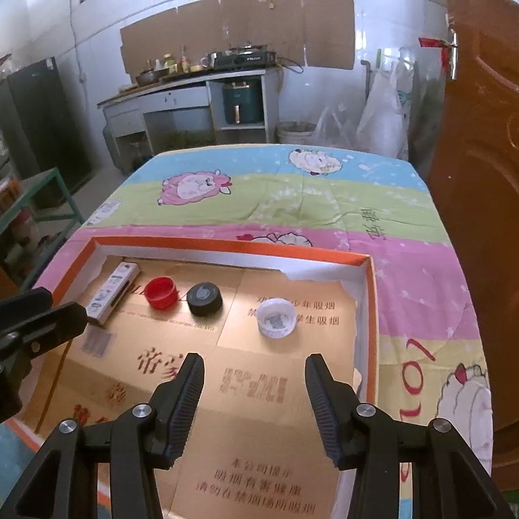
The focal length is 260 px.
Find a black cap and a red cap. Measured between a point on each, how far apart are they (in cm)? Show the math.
Black cap: pixel (203, 298), depth ≈ 21.3 cm
Red cap: pixel (160, 293), depth ≈ 23.2 cm
Gap in the image plane ≈ 4.5 cm
Depth gap = 23.2 - 21.3 = 1.9 cm
Total distance = √(gap in the image plane² + depth gap²) = √(4.5² + 1.9²) = 4.9 cm
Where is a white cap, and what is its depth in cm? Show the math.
Pixel: (276, 316)
Opposite edges: (256, 318), (296, 318)
Apparent size = 296 - 256 = 40 px
True size ≈ 3.0 cm
Distance = focal length · true size / apparent size = 260 · 3.0 / 40 = 19.5 cm
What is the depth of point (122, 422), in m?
0.067
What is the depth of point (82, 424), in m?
0.162
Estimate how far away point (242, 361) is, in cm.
18.7
